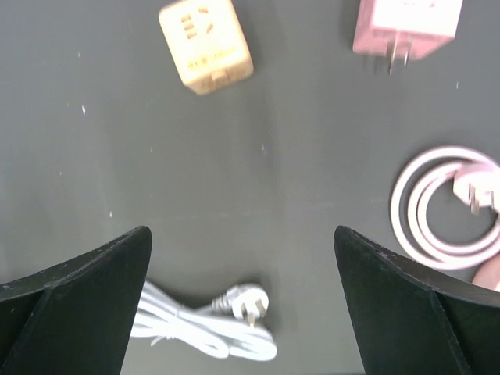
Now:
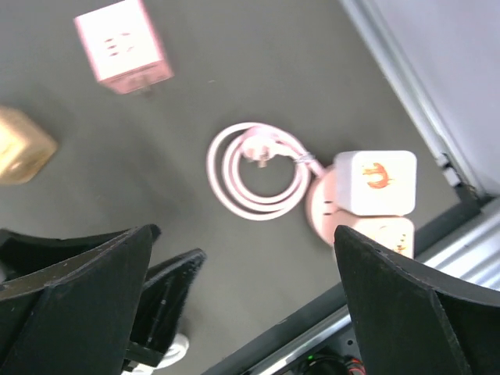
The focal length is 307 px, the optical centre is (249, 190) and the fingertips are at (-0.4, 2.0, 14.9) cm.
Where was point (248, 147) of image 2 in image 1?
[468, 182]
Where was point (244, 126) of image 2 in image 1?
[473, 155]
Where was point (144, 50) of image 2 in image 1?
[445, 17]
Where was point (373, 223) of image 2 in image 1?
out of view
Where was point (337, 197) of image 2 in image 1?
out of view
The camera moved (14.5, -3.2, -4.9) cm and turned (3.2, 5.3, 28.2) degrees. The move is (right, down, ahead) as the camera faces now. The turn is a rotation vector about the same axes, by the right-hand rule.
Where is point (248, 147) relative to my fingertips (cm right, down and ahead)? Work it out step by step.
Same point in image 1: (468, 182)
Lens distortion: small
Corrected for the turn = (468, 182) rotated by (-3.2, -5.3, -28.2) degrees = (404, 109)
Disparity in x = 404 − 248 = 156 px
Pixels from centre = 404 − 249 = 155 px
Depth = (focal length × move right − pixels from centre × move ahead) ÷ disparity = (307 × 14.5 − 155 × (-4.9)) ÷ 156 = (4451.5 − (-759.5)) ÷ 156 = 5211 ÷ 156 = 33.4 cm
Right of the camera = (x − centre x) × depth ÷ focal length = (248 − 249) × 33.4 ÷ 307 = -0.1 cm
Down from the camera = (y − centre y) × depth ÷ focal length = (147 − 190) × 33.4 ÷ 307 = -4.7 cm
From the fingertips = (right, down, depth) − fingertips = (-0.1, -4.7, 33.4) − (-0.4, 2.0, 14.9) = (0.3, -6.7, 18.5) cm
Is that point where the fingertips would close? no
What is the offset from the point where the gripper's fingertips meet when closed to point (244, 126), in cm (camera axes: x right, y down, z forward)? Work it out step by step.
Same point in image 1: (473, 155)
Lens distortion: small
Corrected for the turn = (473, 155) rotated by (-3.2, -5.3, -28.2) degrees = (395, 85)
Disparity in x = 395 − 244 = 151 px
Pixels from centre = 395 − 249 = 146 px
Depth = (focal length × move right − pixels from centre × move ahead) ÷ disparity = (307 × 14.5 − 146 × (-4.9)) ÷ 151 = (4451.5 − (-715.4)) ÷ 151 = 5166.9 ÷ 151 = 34.2 cm
Right of the camera = (x − centre x) × depth ÷ focal length = (244 − 249) × 34.2 ÷ 307 = -0.6 cm
Down from the camera = (y − centre y) × depth ÷ focal length = (126 − 190) × 34.2 ÷ 307 = -7.1 cm
From the fingertips = (right, down, depth) − fingertips = (-0.6, -7.1, 34.2) − (-0.4, 2.0, 14.9) = (-0.2, -9.1, 19.3) cm
Is that point where the fingertips would close? no
